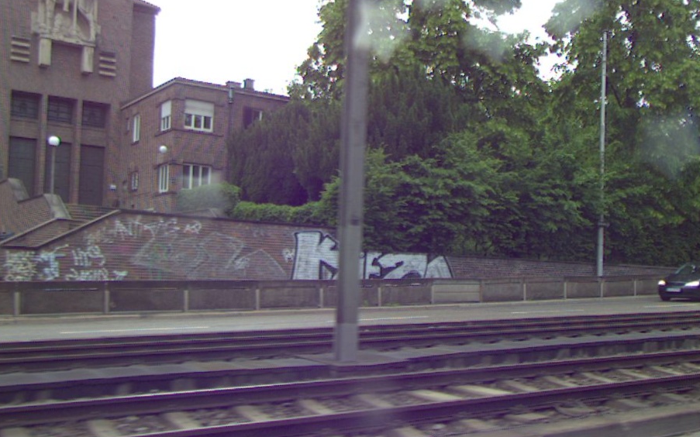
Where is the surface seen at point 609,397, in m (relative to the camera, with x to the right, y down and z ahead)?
(2.42, 1.62, 7.21)

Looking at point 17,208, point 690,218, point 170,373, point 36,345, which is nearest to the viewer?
point 170,373

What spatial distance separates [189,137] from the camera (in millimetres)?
37523

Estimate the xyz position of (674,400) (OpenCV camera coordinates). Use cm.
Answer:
(274, 149, 656)

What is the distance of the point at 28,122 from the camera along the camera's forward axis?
4156cm

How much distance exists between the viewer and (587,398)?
23.8 ft

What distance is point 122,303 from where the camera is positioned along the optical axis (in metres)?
19.0

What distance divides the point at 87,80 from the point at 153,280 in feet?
88.2

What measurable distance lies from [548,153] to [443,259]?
666 centimetres

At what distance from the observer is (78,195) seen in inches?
1698

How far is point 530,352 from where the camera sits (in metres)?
10.4

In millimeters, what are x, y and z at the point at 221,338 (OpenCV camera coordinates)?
(-1861, 1658, 10869)

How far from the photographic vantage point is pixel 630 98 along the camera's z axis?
120 ft

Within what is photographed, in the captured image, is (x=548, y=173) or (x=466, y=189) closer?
(x=466, y=189)

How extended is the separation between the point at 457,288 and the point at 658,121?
45.2 feet

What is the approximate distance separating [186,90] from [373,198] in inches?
612

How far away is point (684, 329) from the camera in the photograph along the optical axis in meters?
12.5

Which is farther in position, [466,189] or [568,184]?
[568,184]

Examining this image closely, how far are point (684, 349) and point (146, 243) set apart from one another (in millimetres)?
14950

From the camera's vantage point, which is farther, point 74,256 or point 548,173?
point 548,173

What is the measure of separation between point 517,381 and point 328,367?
2.05 meters

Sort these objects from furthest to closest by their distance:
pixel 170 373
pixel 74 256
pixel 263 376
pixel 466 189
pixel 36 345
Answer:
pixel 466 189, pixel 74 256, pixel 36 345, pixel 263 376, pixel 170 373

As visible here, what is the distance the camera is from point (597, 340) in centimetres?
1127
